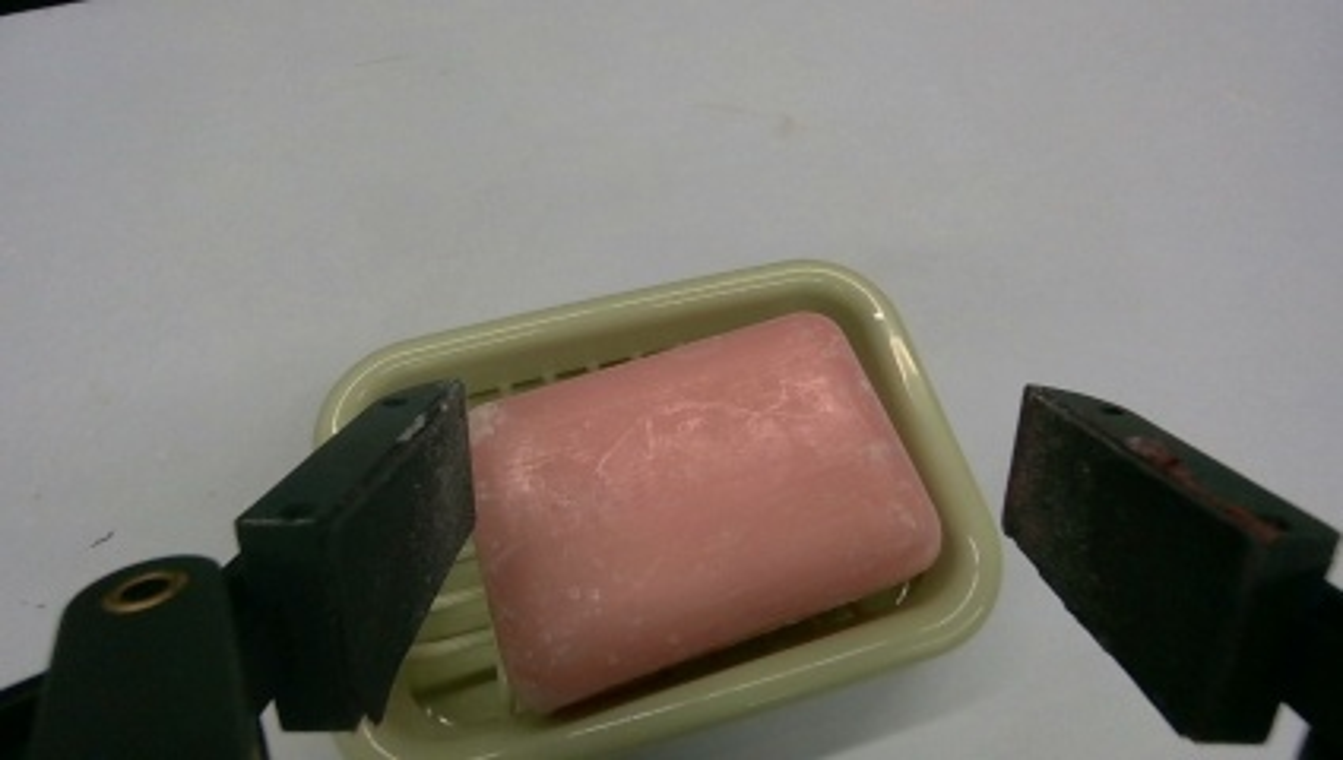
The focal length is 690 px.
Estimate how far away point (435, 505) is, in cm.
8.1
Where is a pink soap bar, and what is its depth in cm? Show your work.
Position in the image: (701, 498)
Edges: (483, 571), (887, 422)
Size in the image = sqrt((887 - 483)**2 + (571 - 422)**2) = 431 px
True size ~ 7.5 cm
Depth = focal length * true size / size in the image = 690 * 7.5 / 431 = 12.0 cm
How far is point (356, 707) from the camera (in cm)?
6.6
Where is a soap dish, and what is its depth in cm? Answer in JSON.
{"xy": [590, 343], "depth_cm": 15.0}
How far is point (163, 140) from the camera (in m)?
0.206
